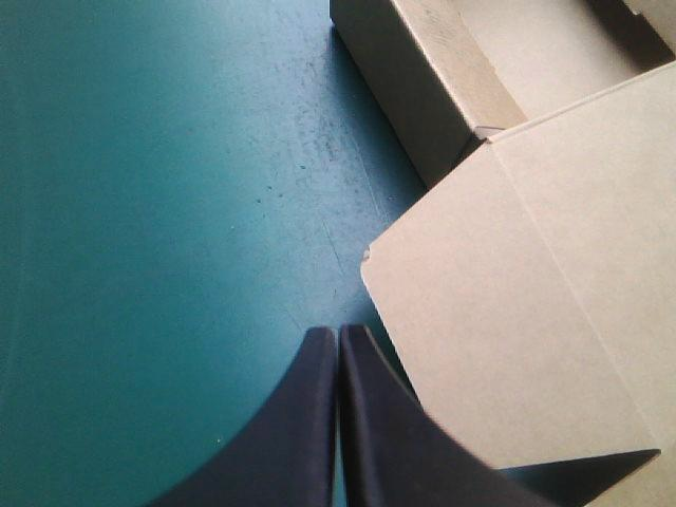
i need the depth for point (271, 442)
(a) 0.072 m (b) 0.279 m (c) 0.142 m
(a) 0.072 m
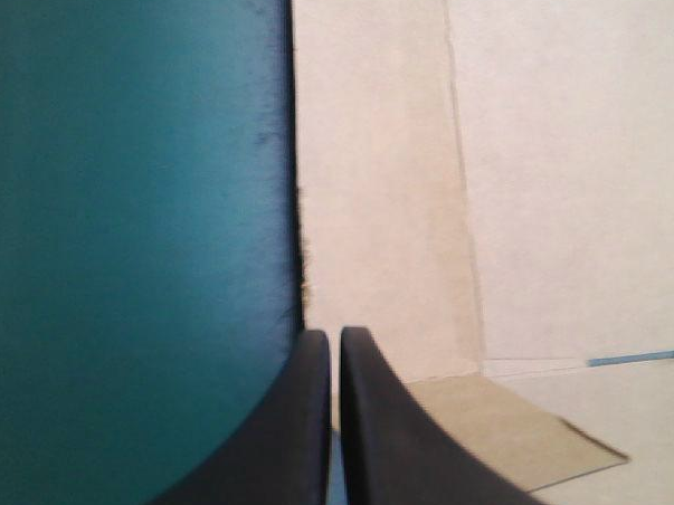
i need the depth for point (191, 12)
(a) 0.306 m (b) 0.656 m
(a) 0.306 m
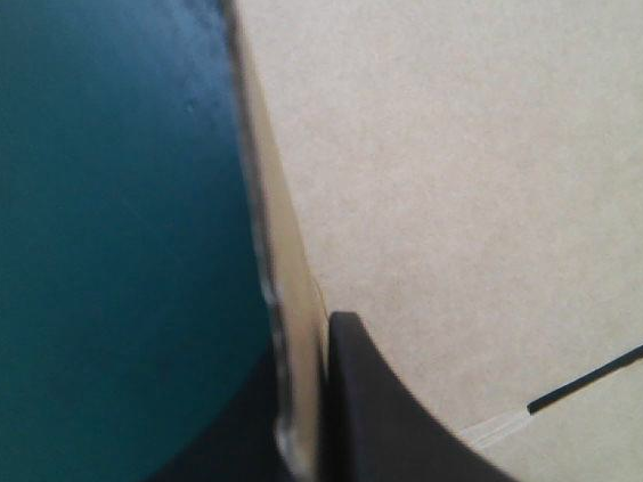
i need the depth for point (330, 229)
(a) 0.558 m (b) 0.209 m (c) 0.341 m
(b) 0.209 m
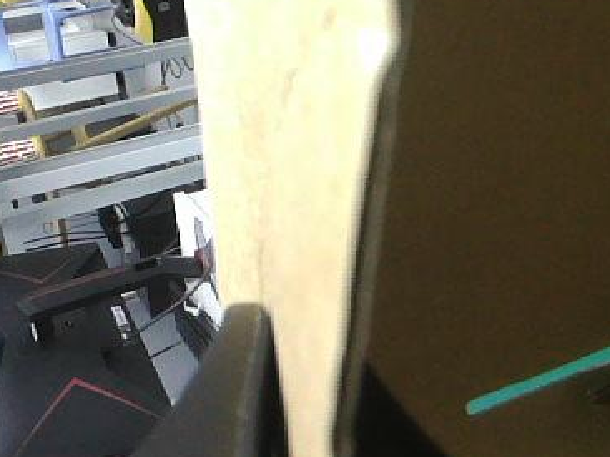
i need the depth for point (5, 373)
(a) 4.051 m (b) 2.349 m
(b) 2.349 m
